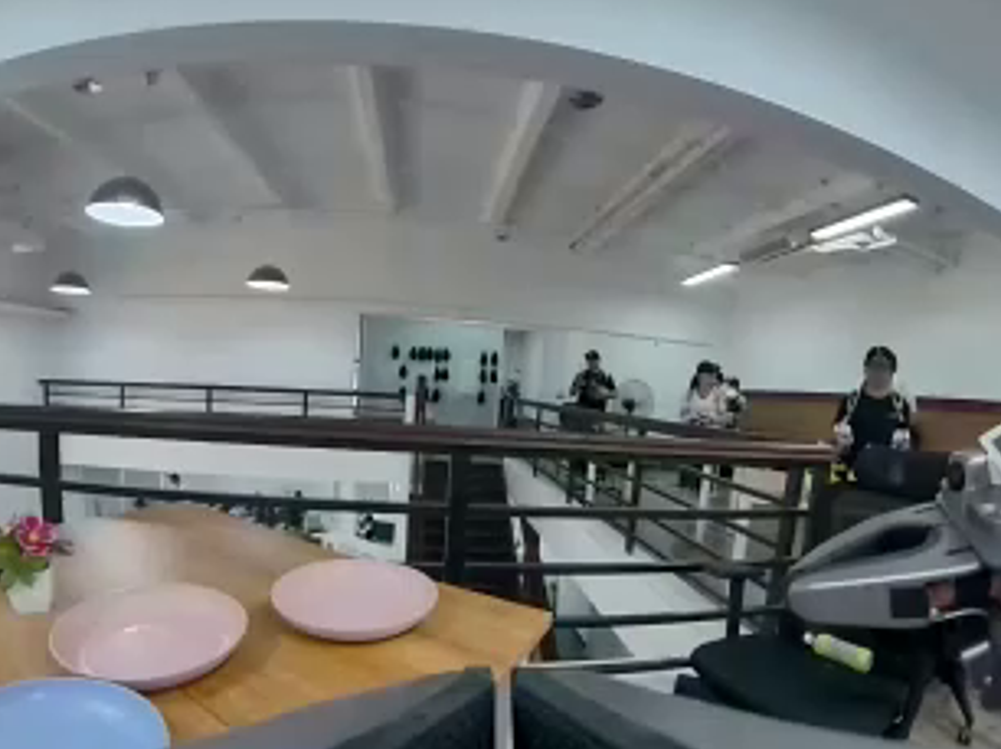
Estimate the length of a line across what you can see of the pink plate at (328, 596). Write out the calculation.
Real size ~ 23.8 cm
Edges: (273, 600), (436, 600)
Apparent size = 436 - 273 = 163 px
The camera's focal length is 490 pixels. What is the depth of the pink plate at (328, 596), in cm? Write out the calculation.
Distance = focal length * real size / apparent size = 490 * 23.8 / 163 = 71.5 cm
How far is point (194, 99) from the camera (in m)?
2.991
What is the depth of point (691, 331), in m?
6.513
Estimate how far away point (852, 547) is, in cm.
25.5
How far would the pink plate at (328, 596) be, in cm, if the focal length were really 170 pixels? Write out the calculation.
Distance = focal length * real size / apparent size = 170 * 23.8 / 163 = 24.8 cm
